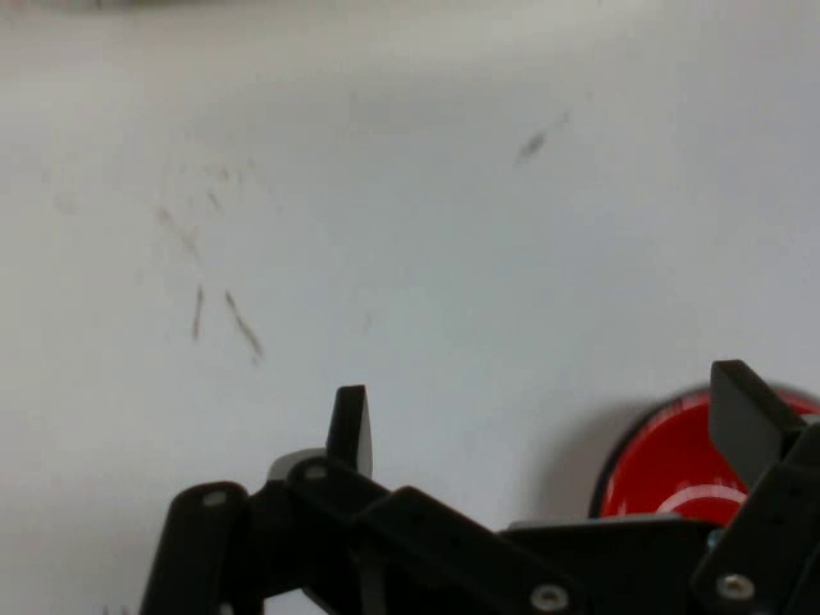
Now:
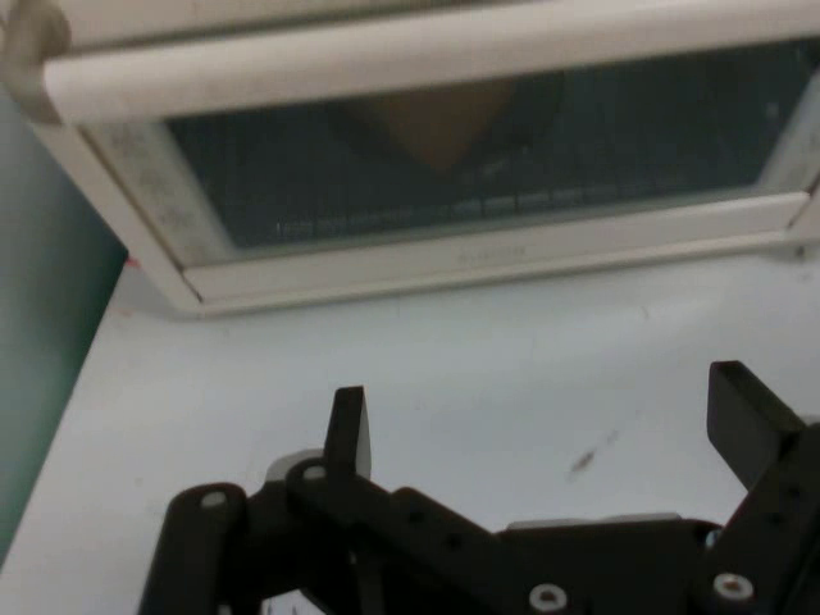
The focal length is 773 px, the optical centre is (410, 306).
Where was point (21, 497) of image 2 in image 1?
out of view
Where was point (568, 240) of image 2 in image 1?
out of view
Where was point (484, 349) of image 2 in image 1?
[427, 44]
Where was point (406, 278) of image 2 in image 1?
out of view
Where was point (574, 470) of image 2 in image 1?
[523, 156]
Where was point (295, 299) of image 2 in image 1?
out of view
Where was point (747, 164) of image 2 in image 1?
out of view
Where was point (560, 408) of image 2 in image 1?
[508, 98]
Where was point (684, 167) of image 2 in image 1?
out of view
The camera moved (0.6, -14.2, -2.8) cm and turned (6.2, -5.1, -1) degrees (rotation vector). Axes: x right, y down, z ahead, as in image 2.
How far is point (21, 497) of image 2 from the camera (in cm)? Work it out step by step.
In image 1: out of view, so can't triangulate
Depth ~ 53.3 cm
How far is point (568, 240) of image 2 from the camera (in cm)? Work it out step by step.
In image 1: out of view, so can't triangulate
Depth ~ 51.8 cm
